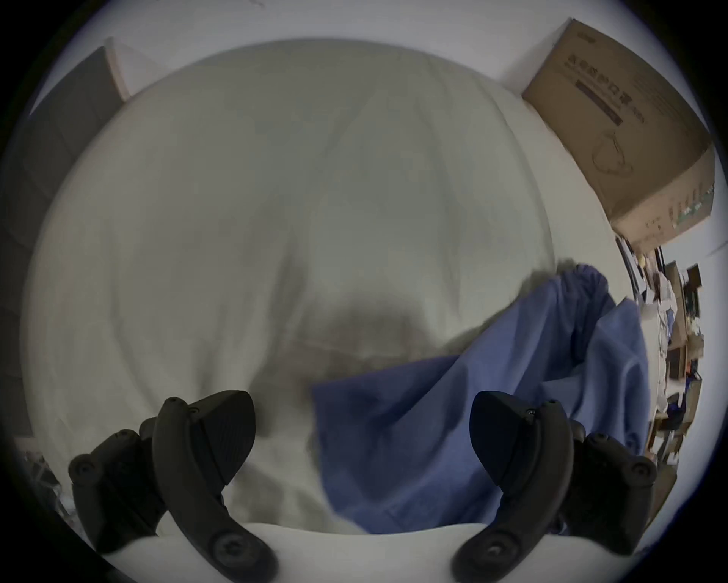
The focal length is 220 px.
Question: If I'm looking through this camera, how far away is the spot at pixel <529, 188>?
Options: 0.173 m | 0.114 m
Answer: 0.173 m

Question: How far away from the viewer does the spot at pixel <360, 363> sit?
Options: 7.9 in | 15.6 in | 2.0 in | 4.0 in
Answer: 4.0 in

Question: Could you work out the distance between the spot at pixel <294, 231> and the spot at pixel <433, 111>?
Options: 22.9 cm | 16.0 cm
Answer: 22.9 cm

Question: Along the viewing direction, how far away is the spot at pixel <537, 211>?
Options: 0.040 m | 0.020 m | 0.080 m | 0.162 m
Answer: 0.162 m

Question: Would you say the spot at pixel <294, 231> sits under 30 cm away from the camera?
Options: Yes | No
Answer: Yes

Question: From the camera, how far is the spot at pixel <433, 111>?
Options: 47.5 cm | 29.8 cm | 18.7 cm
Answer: 18.7 cm

